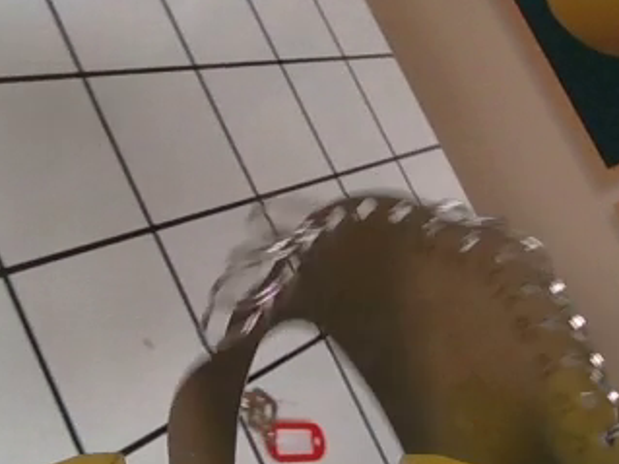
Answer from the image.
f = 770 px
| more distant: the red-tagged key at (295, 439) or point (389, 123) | point (389, 123) |
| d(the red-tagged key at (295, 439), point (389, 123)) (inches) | 13.3 |
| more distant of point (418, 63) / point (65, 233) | point (418, 63) |
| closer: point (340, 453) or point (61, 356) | point (61, 356) |
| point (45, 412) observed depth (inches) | 13.3 |
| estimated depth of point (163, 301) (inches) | 16.4 |
